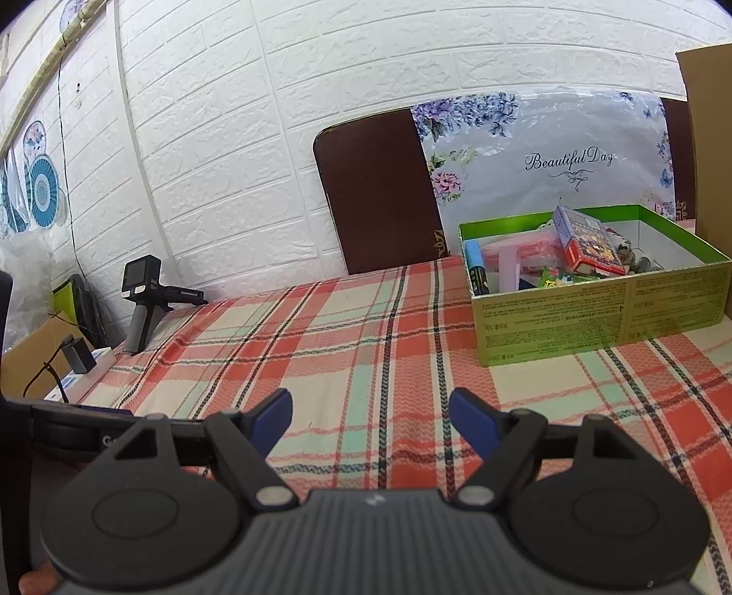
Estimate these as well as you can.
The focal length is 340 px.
From the lens, the point at (577, 235) is about 10.7 inches away.
distance from the point at (392, 401) to the point at (473, 71) is roughly 19.3 inches
The point at (392, 401) and the point at (251, 378) differ in depth, and the closer of them is the point at (392, 401).
From where the picture was taken, the point at (558, 128) is about 16.3 inches away.
distance from the point at (251, 378) to the point at (244, 44) is roughly 21.3 inches
In camera coordinates, the point at (244, 44) has a depth of 16.1 inches.
From where the picture was taken, the point at (473, 71) is about 16.2 inches away.
